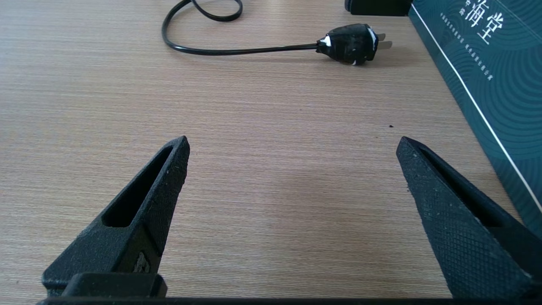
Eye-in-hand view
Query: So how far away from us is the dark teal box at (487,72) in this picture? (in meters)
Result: around 0.173 meters
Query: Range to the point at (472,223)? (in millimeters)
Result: around 75 millimeters
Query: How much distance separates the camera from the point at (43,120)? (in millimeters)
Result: around 190 millimeters
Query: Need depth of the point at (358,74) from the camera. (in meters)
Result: around 0.222 meters
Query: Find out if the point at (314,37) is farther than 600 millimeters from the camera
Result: no
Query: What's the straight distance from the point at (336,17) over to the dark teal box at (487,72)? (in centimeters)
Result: around 16.1 centimeters
